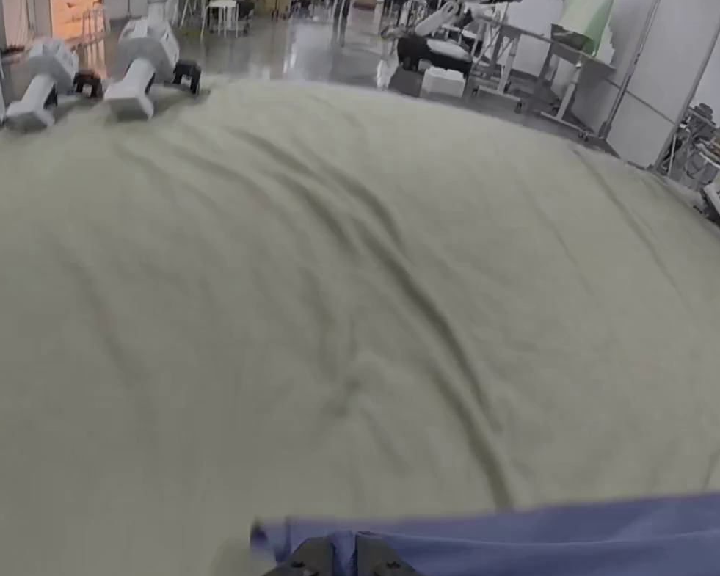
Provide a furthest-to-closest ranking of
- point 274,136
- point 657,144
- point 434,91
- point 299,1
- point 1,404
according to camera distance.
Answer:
point 299,1 > point 434,91 > point 657,144 > point 274,136 > point 1,404

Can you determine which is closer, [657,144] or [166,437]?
[166,437]

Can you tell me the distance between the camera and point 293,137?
59.0cm

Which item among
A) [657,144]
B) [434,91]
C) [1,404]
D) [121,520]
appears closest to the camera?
[121,520]

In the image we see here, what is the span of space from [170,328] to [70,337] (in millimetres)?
77

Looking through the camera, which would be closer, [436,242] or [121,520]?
[121,520]

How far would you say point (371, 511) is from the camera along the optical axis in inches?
7.89

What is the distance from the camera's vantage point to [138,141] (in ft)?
1.749

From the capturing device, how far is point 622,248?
533 millimetres

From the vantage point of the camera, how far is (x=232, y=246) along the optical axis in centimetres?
35.8

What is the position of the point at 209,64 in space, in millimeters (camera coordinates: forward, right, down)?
(3377, -1331, -2102)

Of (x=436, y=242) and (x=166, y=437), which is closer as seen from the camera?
(x=166, y=437)

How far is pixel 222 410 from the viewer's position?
0.762 feet

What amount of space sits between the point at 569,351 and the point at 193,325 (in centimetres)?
30.7

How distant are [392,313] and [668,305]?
1.292ft

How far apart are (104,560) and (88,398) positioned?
4.14 inches

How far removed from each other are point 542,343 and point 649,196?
725 mm

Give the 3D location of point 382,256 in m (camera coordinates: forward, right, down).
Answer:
(0.382, 0.020, -0.029)

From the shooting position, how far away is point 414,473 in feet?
0.730

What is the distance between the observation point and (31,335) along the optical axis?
246 millimetres

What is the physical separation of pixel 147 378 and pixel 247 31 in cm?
585.3

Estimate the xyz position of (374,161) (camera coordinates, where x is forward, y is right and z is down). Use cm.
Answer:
(56.4, 2.1, -17.6)

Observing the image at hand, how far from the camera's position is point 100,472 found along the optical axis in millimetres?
185
